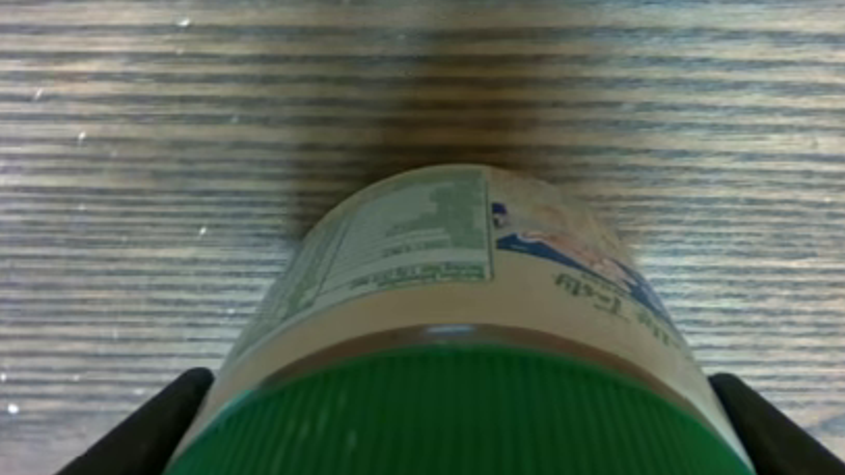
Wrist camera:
Input: Teleop question: on the wrist feed, do I drive up or down to aim at the green-lidded jar? Reply in plain English.
Output: Should be up.
Input: L/R offset to the green lid from the tips? Reply in plain English.
Output: Something like 3mm to the left.
Input: Depth estimate for the green-lidded jar, please. Reply in plain English.
Output: Somewhere near 55mm.
